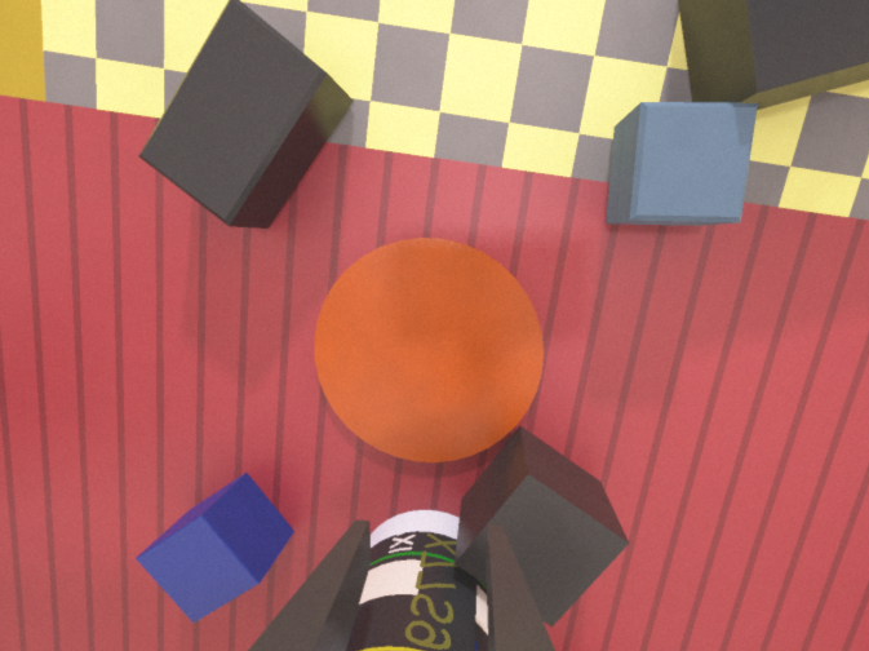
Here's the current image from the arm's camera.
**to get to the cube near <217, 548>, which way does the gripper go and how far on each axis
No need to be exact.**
80 millimeters to the left, 28 millimeters down and 35 millimeters forward to get there.

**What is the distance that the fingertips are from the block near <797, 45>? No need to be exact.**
Close to 161 millimeters.

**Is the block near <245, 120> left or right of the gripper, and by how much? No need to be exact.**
Roughly 56 millimeters to the left for the block near <245, 120>.

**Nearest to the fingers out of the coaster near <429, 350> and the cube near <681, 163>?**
The coaster is nearest.

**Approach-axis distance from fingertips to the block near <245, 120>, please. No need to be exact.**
Roughly 37 millimeters ahead of the tips.

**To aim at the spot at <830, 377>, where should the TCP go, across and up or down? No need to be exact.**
Needs 146 millimeters to the right and 29 millimeters up to point at the spot at <830, 377>.

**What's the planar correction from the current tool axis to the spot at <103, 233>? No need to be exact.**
Jog 129 millimeters to the left and 82 millimeters up.

